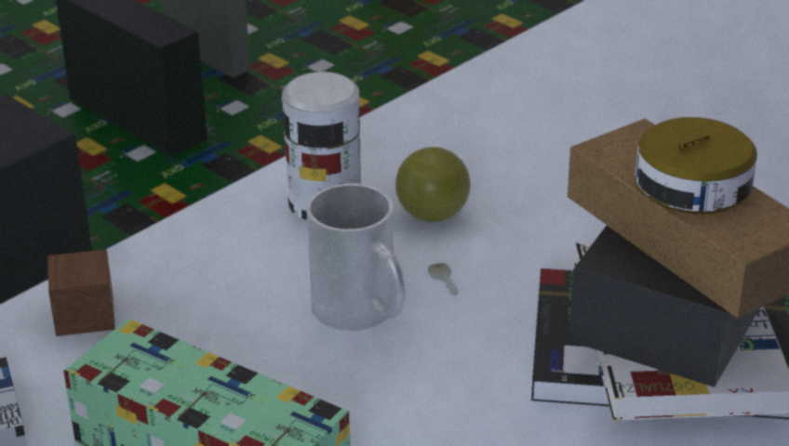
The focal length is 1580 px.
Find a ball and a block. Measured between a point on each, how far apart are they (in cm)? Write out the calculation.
Ball: at (433, 184), depth ≈ 136.1 cm
Block: at (81, 293), depth ≈ 125.5 cm
Offset across the image ≈ 29.5 cm
Depth offset = 136.1 - 125.5 = 10.6 cm
Total distance = √(offset across the image² + depth offset²) = √(29.5² + 10.6²) = 31.3 cm
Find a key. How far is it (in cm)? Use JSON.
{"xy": [443, 275], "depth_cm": 133.4}
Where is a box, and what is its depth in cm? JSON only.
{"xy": [683, 242], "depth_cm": 112.9}
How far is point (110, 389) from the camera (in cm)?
111.2
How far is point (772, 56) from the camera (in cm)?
165.5
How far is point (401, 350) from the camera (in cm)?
125.6
